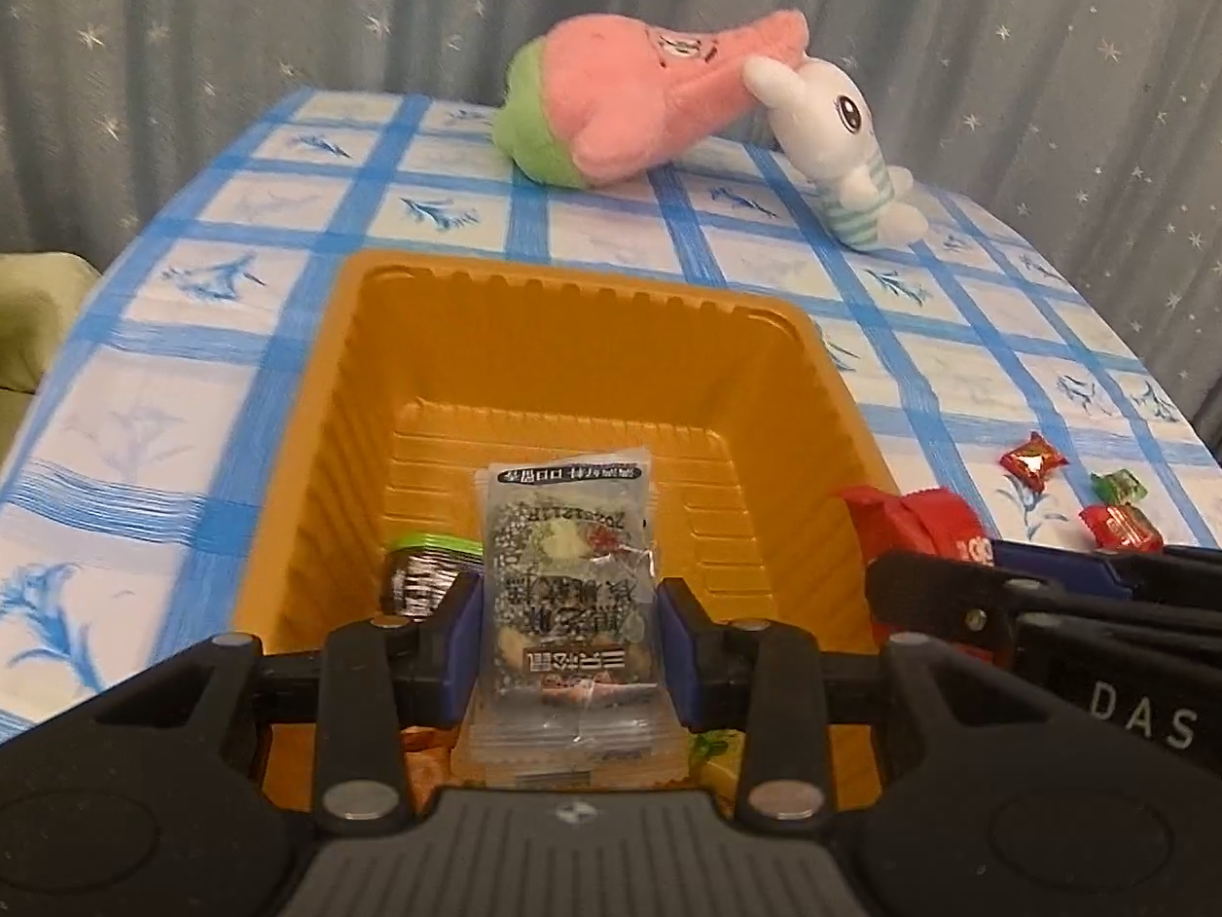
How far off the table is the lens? 0.223 m
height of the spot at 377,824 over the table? 0.156 m
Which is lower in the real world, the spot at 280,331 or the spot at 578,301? the spot at 280,331
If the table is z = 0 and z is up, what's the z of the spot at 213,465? 0.000 m
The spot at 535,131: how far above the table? 0.048 m
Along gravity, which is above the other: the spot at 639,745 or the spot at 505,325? the spot at 639,745
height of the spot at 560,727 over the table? 0.091 m
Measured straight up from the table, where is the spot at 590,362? 0.026 m
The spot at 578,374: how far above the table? 0.019 m
